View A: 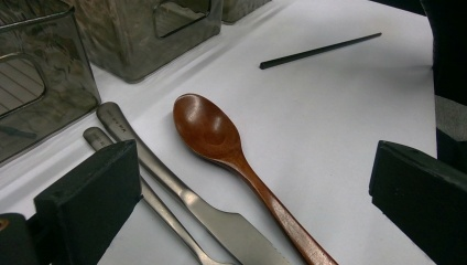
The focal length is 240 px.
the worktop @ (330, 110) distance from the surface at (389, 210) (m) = 0.171
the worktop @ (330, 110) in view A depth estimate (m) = 0.234
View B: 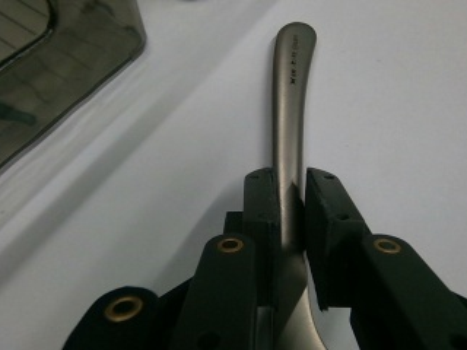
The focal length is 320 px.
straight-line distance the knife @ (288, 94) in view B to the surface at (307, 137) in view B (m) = 0.019
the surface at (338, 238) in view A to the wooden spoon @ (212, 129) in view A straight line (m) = 0.113
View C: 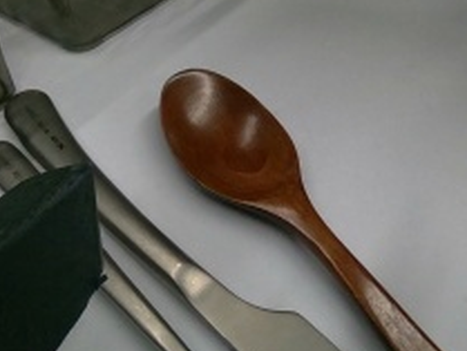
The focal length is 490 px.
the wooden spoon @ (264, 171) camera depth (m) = 0.175
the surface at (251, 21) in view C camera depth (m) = 0.250
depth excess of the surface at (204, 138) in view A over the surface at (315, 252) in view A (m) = 0.042
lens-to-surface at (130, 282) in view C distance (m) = 0.154
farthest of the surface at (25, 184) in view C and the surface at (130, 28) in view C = surface at (130, 28) in view C
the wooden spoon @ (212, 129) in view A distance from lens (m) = 0.184
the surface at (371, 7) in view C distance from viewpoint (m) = 0.263
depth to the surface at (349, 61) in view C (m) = 0.232
